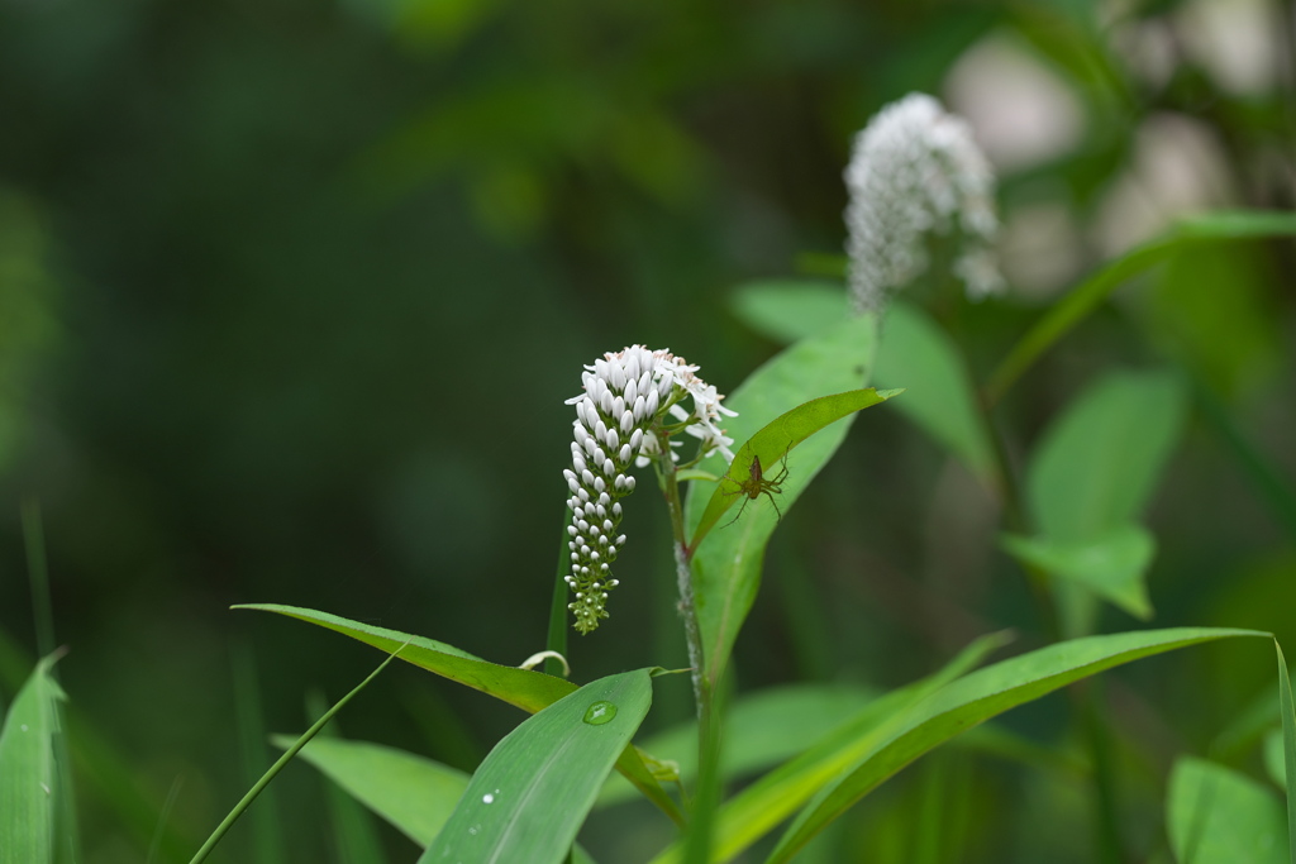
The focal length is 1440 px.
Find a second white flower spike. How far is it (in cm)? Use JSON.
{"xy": [918, 200], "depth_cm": 43.6}
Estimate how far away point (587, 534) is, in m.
0.277
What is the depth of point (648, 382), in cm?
28.4
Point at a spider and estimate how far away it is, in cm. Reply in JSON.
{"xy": [760, 486], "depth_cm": 29.2}
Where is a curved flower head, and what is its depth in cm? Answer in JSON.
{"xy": [619, 445], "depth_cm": 28.1}
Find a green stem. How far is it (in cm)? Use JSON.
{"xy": [685, 583], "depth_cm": 29.9}
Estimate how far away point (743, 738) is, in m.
0.467
